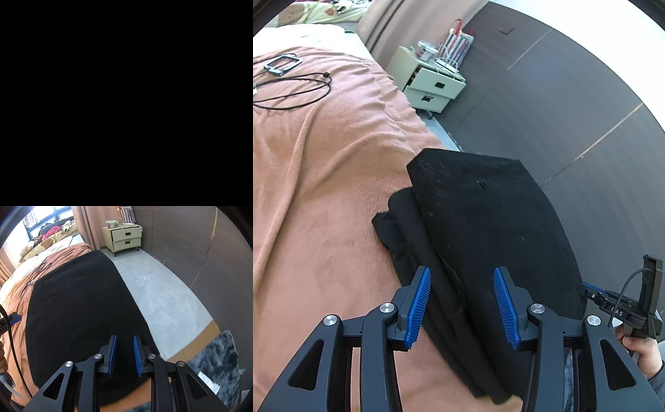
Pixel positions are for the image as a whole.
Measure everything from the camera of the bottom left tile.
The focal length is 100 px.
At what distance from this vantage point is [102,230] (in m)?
1.069

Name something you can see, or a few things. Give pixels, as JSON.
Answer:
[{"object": "blue shaggy rug", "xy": [218, 358]}, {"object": "flat black panel", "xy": [82, 309]}, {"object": "cream nightstand", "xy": [124, 238]}, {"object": "dark wall", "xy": [190, 246]}]

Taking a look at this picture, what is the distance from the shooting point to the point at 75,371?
0.058 m

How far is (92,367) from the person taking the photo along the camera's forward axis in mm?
60

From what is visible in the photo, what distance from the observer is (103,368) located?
0.211 ft

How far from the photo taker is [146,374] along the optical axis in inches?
2.40

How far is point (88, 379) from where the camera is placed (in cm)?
4.9
